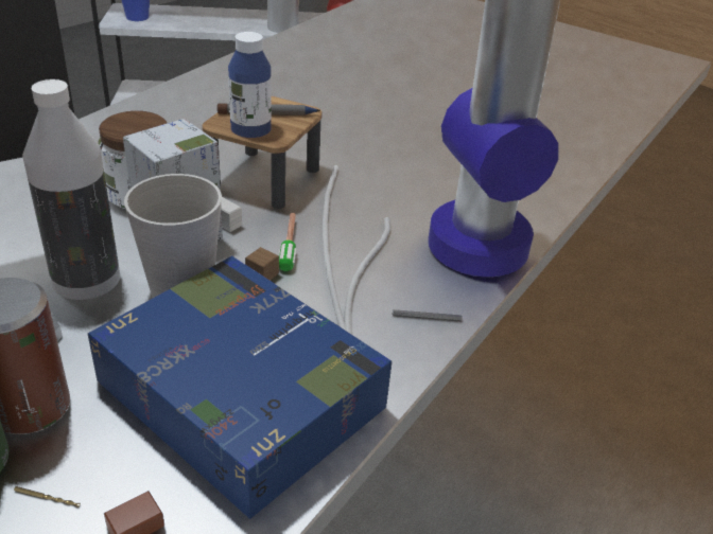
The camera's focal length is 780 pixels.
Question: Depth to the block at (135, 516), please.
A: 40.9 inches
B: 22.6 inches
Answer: B

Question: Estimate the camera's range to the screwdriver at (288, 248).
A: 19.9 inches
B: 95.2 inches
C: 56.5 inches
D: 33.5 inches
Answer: D

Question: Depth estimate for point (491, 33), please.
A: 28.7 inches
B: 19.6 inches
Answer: A

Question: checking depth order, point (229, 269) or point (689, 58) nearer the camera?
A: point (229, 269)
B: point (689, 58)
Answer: A

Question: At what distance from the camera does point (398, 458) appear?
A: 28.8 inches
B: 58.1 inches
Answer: B

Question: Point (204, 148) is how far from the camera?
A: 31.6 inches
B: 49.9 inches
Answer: A

